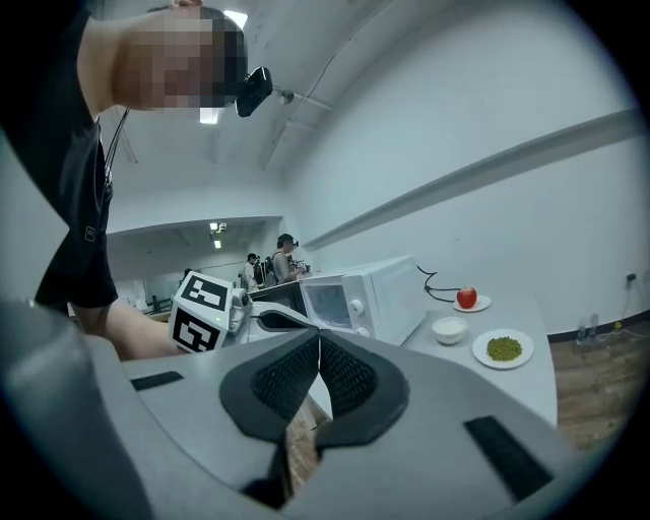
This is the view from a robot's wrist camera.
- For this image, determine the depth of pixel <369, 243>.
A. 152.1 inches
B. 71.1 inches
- B. 71.1 inches
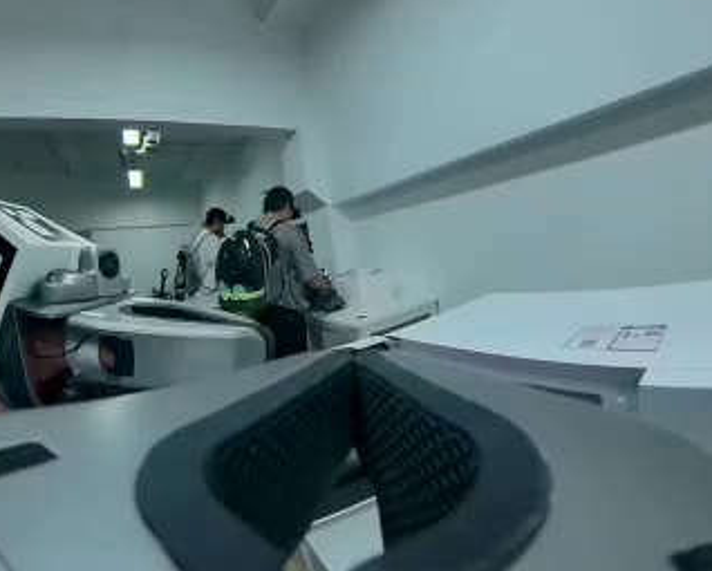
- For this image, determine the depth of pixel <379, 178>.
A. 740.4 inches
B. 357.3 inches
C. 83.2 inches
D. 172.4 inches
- C. 83.2 inches
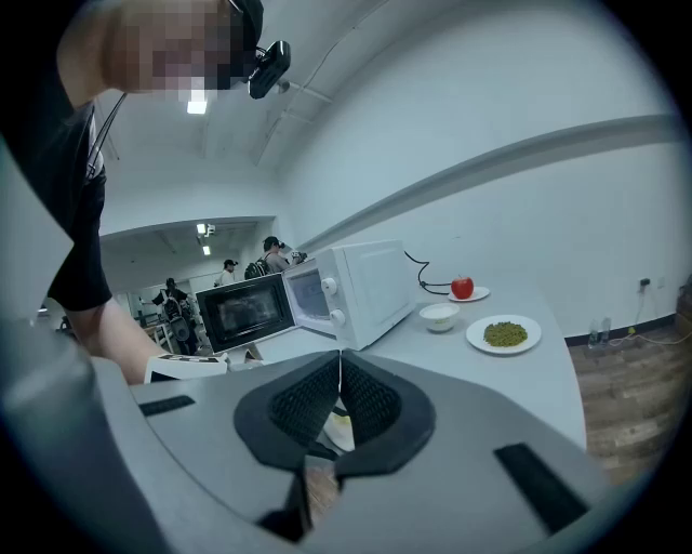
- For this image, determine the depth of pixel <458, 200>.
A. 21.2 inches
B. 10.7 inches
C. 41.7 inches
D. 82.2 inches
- C. 41.7 inches
